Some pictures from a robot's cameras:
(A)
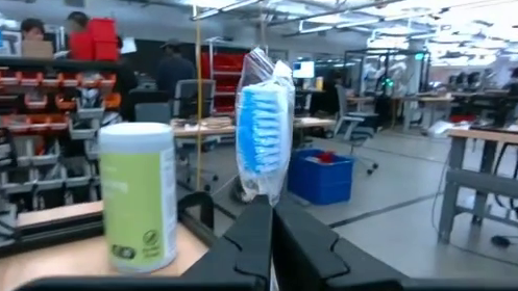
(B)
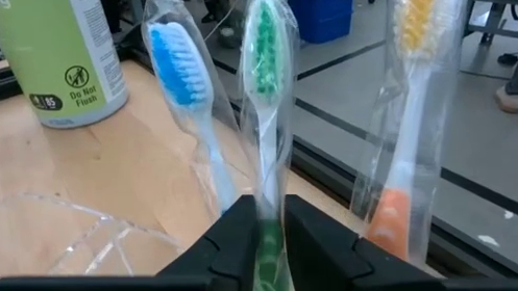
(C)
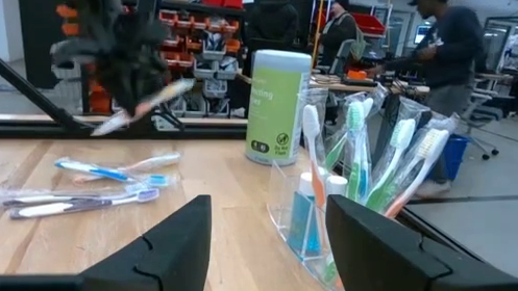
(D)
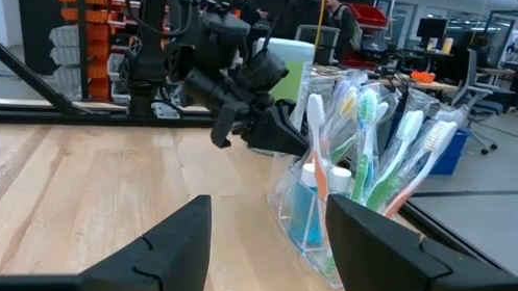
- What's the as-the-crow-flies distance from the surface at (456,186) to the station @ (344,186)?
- Around 2.99 m.
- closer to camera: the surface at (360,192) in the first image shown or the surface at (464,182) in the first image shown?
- The surface at (464,182) in the first image shown.
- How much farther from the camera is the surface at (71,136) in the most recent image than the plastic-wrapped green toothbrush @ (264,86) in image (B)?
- 0.51 m.
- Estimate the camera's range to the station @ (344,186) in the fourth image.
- Around 0.31 m.
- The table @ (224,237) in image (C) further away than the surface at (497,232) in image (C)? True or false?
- False.
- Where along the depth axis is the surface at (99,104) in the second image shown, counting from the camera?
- Around 0.35 m.
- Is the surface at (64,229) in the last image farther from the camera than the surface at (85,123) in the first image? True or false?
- False.
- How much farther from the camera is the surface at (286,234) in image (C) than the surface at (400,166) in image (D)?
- 0.16 m.
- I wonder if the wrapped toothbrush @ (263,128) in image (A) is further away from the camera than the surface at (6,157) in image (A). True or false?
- False.
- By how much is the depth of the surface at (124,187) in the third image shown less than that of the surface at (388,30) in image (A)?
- 5.32 m.
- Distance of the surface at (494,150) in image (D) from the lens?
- Around 3.89 m.
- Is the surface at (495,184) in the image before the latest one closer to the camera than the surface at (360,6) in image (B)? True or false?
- True.
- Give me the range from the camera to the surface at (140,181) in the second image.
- Around 0.28 m.
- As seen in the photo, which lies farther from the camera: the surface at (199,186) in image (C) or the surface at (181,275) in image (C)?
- The surface at (199,186) in image (C).
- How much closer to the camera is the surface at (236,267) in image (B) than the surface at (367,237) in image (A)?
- 2.46 m.
